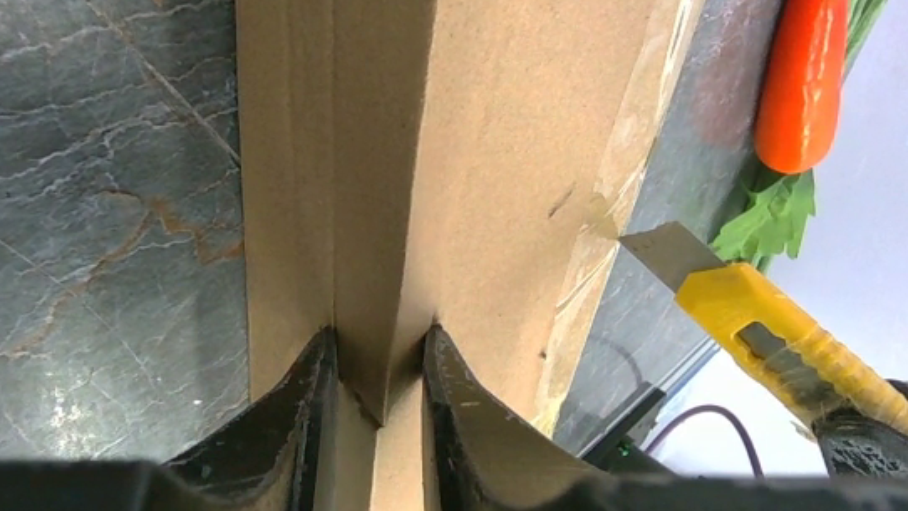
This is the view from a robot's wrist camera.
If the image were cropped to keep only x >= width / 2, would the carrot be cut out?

no

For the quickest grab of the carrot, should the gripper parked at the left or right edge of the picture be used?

right

